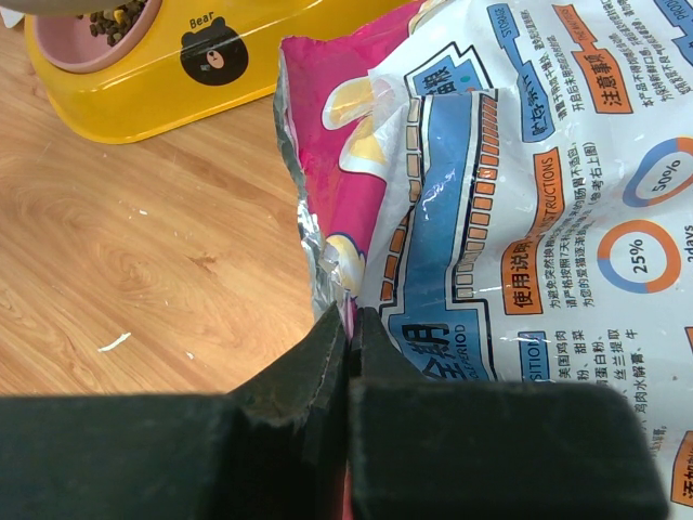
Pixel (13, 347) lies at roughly 411 millimeters from the camera.
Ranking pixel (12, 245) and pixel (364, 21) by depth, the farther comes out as pixel (12, 245).
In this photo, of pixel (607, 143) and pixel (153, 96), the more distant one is pixel (153, 96).
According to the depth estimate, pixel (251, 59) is 344 millimeters from the camera.
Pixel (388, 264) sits 149 millimeters from the camera.
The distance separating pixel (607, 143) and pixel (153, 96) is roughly 341 millimeters.
